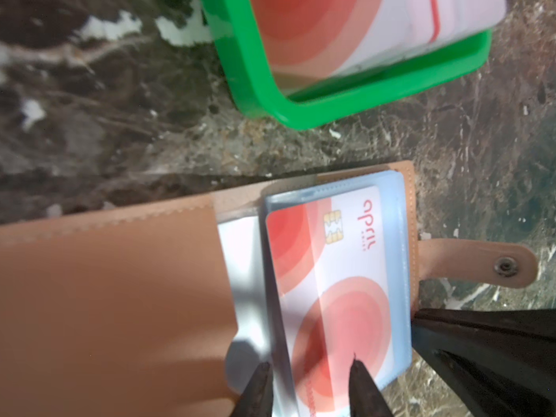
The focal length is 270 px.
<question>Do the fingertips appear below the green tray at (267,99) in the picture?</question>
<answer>Yes</answer>
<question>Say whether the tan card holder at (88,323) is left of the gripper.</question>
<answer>Yes</answer>
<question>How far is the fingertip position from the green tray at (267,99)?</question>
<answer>3.4 inches</answer>
